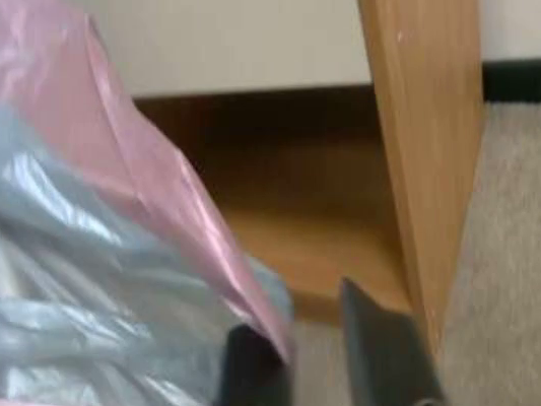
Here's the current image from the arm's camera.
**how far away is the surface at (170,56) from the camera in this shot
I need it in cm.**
I'd estimate 46.3 centimeters.

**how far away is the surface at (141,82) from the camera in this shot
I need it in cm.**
I'd estimate 49.7 centimeters.

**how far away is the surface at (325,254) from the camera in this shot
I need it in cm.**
I'd estimate 59.8 centimeters.

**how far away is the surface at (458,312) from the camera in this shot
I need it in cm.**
I'd estimate 57.0 centimeters.

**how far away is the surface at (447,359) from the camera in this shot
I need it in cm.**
I'd estimate 54.0 centimeters.

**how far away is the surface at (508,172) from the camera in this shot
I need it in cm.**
I'd estimate 65.9 centimeters.

